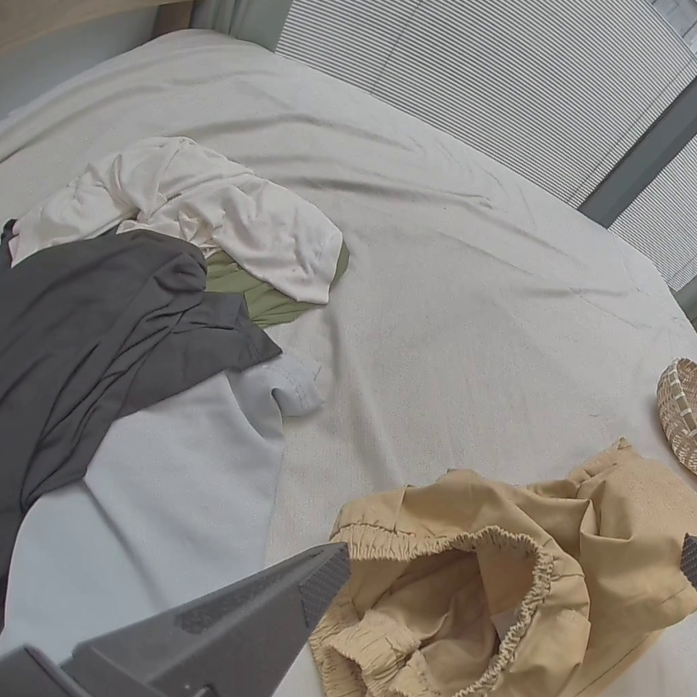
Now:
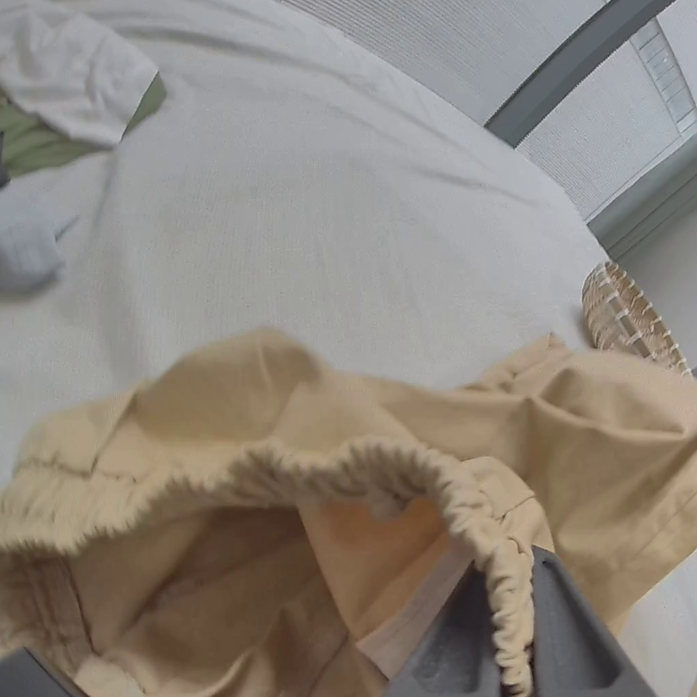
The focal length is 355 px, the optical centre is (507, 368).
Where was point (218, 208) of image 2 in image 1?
[404, 354]
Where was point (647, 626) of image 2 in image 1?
[667, 657]
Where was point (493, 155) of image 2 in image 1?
[589, 248]
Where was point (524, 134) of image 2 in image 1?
[618, 214]
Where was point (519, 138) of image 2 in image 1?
[613, 218]
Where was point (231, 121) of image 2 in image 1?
[397, 274]
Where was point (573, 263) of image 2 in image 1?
[655, 351]
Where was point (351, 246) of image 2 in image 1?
[486, 374]
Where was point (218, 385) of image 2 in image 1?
[447, 491]
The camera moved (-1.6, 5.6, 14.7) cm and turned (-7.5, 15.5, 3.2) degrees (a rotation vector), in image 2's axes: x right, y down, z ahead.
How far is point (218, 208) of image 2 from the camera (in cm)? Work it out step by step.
In image 1: (404, 354)
Lens distortion: too large to triangulate
Depth ≈ 18.8 cm
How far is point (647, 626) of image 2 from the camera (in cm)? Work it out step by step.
In image 1: (667, 657)
Lens distortion: too large to triangulate
Depth ≈ 26.5 cm
